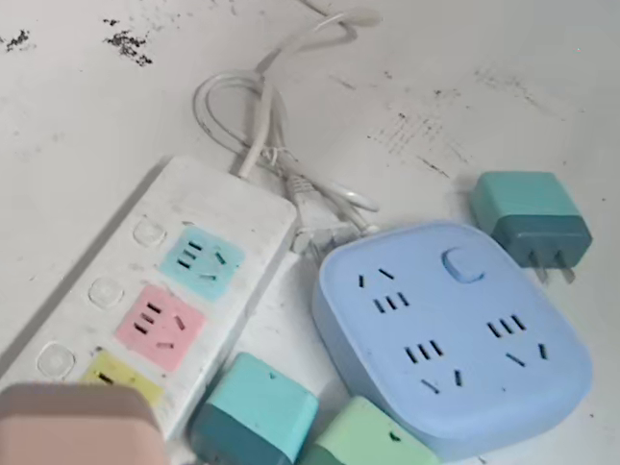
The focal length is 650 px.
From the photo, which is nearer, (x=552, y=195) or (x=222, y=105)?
(x=552, y=195)

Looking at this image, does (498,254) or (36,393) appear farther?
(498,254)

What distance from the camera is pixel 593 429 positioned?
0.372 meters

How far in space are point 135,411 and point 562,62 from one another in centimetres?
50.5

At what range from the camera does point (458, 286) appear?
1.205 feet

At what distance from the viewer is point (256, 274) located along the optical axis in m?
0.348

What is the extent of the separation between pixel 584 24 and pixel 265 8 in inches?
9.04

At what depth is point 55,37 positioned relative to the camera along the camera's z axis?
480mm

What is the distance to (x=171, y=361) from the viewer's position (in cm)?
31.0

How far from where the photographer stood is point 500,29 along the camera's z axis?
0.557 metres

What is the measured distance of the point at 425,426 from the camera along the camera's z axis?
32.1cm

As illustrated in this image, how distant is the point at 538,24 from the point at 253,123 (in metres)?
0.242

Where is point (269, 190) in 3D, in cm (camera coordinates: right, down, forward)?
(-2.7, -2.5, 42.4)

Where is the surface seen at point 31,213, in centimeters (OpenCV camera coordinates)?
(-16.8, -0.7, 37.8)

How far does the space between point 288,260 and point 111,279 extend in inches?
4.26

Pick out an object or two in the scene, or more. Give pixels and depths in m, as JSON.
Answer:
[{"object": "strip", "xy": [209, 204], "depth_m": 0.369}]

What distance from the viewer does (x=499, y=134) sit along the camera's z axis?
48.4cm

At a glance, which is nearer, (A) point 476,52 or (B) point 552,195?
(B) point 552,195
